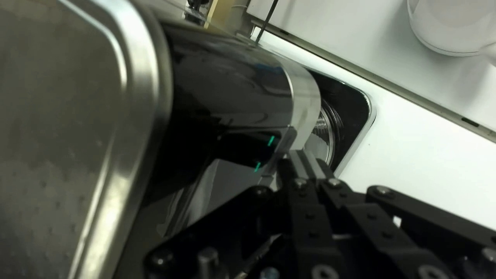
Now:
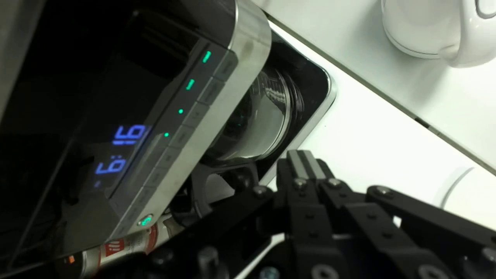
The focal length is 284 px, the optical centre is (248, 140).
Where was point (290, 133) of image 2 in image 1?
[335, 159]
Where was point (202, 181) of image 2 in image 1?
hidden
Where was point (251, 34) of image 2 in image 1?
[305, 102]
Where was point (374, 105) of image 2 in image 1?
[419, 118]
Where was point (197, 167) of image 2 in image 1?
hidden
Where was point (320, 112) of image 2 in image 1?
[362, 133]
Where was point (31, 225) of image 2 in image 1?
out of view
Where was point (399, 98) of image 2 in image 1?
[440, 99]
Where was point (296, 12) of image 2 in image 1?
[317, 27]
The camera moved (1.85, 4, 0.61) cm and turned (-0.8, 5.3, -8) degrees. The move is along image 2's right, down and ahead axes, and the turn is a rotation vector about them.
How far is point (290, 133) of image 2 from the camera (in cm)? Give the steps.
Same point in image 1: (335, 159)
Lens distortion: small
Without the rotation = (335, 159) rotated by (0.8, -5.3, 8) degrees = (304, 164)
Disparity in y = 164 − 133 = 31 px
Pixels from centre = 164 − 140 = 24 px
Depth = (focal length × move down − pixels from centre × move ahead) / disparity = (284 × 4 − 24 × 0.61) / 31 = (1136 − 14.64) / 31 = 1121.36 / 31 = 36.2 cm
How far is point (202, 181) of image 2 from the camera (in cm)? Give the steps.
Same point in image 1: hidden, so can't triangulate
Estimated depth ≈ 26.6 cm
